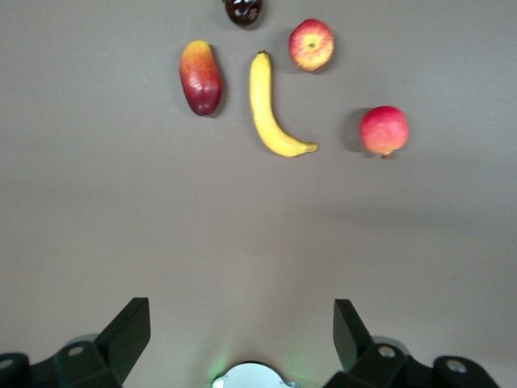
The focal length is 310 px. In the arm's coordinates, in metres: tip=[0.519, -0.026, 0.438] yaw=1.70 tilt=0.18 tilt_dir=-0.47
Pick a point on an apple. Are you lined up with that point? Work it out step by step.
Apple: at (310, 44)
Where the gripper would land: (279, 175)
Gap right in the image ≈ 0.051 m
Gap up in the image ≈ 0.216 m
Image right, in the arm's axes = (cos(yaw), sin(yaw)) = (cos(1.70), sin(1.70)) = (-0.129, 0.992)
Image up, in the arm's axes = (-sin(yaw), cos(yaw)) = (-0.992, -0.129)
Move = gap right * image right + gap up * image up = 0.051 * (-0.129, 0.992) + 0.216 * (-0.992, -0.129) = (-0.221, 0.023) m
Target = tip + move = (0.519, -0.026) + (-0.221, 0.023) = (0.298, -0.003) m
Length of the move = sqrt((-0.221)^2 + 0.023^2) = 0.222 m
Lined up (within 0.02 m)? 0.222 >= 0.02, so no
